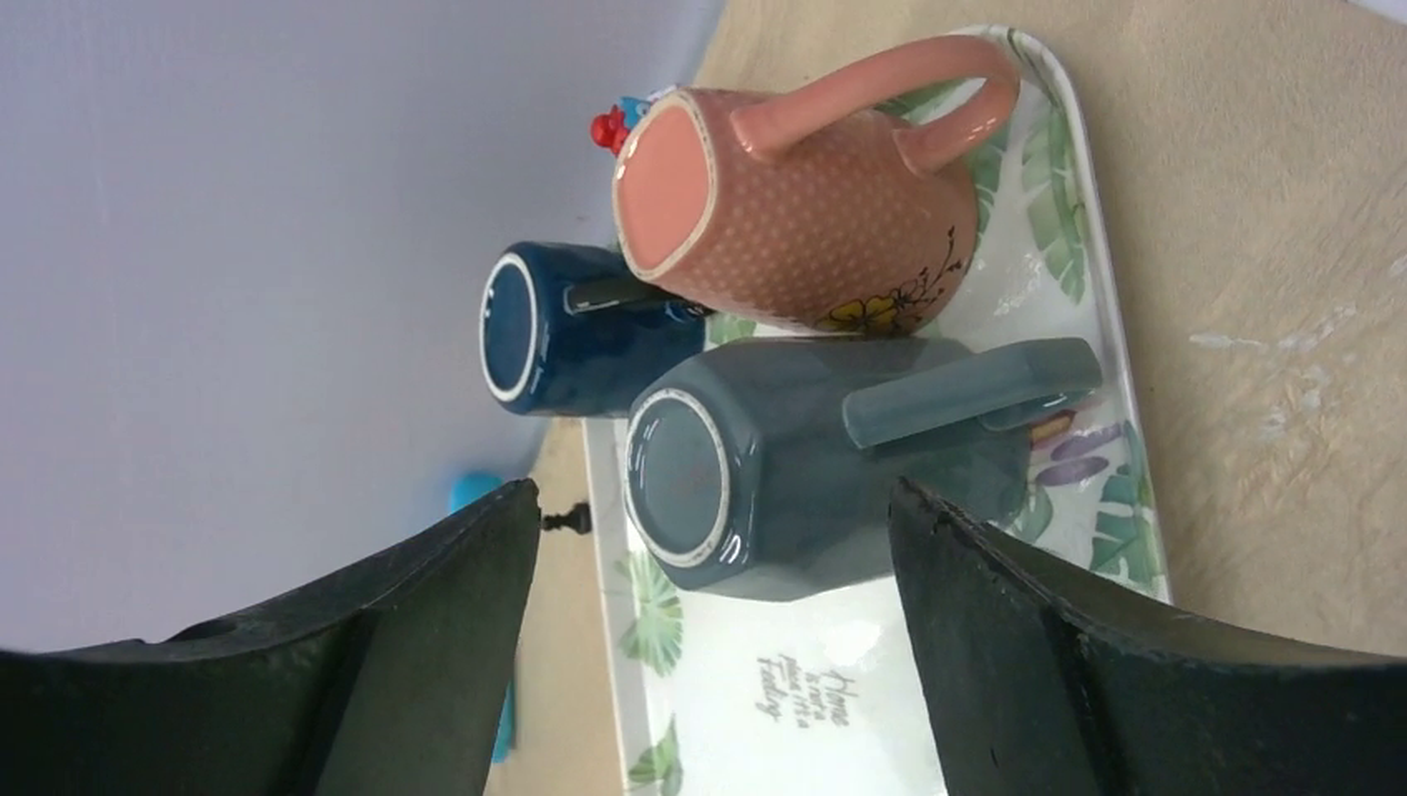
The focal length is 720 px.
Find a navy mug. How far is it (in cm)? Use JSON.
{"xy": [581, 329], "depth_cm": 32.0}
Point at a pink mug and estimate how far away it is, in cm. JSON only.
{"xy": [797, 208], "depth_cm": 20.0}
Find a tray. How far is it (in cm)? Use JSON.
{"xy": [730, 697], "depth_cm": 35.4}
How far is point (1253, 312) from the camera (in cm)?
18.8
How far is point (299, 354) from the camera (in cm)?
41.3
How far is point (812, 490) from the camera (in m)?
0.18
